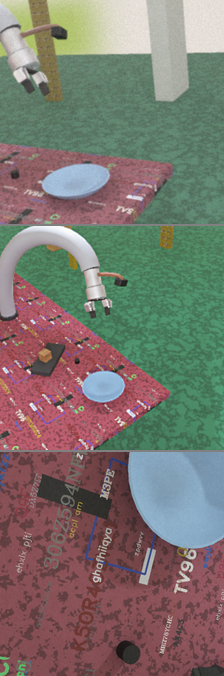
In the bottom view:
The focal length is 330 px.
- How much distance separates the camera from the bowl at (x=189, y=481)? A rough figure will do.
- Approx. 360 mm.
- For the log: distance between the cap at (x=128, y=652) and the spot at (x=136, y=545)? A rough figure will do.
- Approx. 109 mm.
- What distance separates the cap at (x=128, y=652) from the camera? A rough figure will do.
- Approx. 328 mm.
